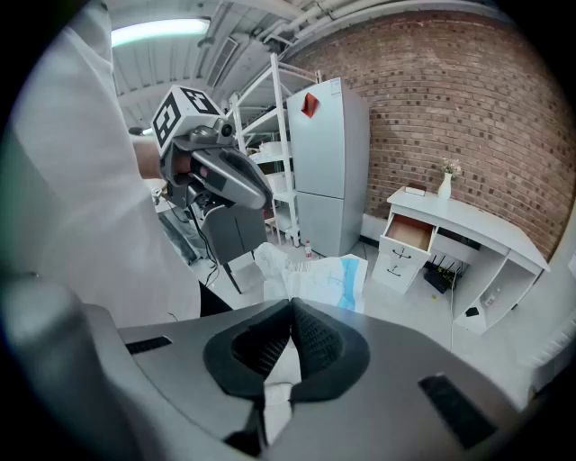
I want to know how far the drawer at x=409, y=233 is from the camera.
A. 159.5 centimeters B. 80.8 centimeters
B

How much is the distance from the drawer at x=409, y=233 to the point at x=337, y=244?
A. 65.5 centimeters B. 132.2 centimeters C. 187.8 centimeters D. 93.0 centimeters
A

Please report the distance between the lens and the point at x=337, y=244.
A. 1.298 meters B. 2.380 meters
A

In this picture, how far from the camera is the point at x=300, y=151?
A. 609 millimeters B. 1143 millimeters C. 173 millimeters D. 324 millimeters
B

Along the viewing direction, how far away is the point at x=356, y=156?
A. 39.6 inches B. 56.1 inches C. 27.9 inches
A

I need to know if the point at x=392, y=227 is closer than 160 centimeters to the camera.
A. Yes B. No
A

